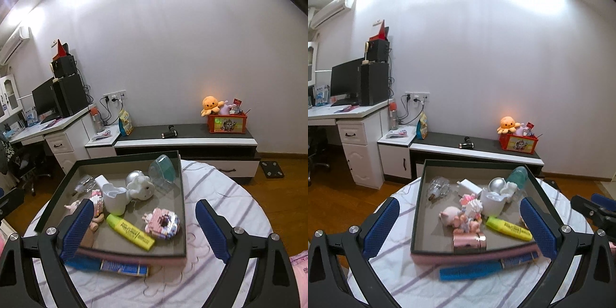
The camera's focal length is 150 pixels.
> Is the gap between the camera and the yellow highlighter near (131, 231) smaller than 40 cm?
Yes.
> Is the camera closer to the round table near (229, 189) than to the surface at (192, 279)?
No.
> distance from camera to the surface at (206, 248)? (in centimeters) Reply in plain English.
About 18.8 cm.
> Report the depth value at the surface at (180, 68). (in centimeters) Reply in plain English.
The depth is 107.4 cm.
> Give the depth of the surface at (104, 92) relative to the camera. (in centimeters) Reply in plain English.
I'd estimate 130.5 cm.
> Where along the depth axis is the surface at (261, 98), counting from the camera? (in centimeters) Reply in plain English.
Somewhere near 102.4 cm.
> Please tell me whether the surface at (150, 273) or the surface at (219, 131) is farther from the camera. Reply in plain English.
My answer is the surface at (219, 131).
